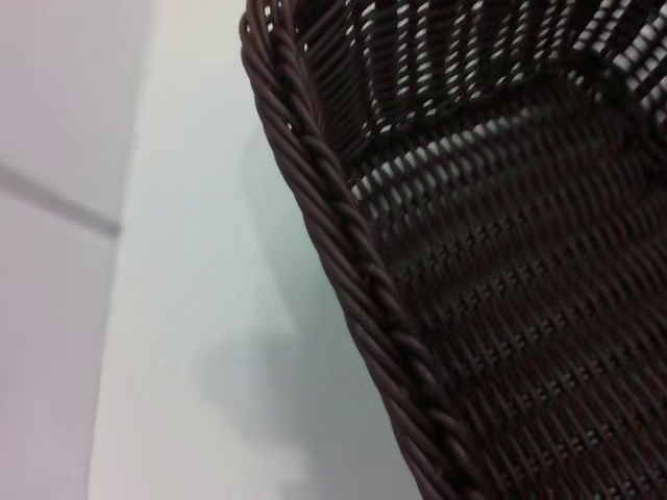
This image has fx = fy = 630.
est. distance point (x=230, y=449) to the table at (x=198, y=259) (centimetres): 12.0
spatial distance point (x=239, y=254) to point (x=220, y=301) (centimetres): 3.3
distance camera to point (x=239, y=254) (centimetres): 41.2
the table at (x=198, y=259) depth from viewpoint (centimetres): 41.3
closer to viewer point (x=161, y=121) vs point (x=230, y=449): point (x=230, y=449)
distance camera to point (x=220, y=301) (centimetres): 40.5
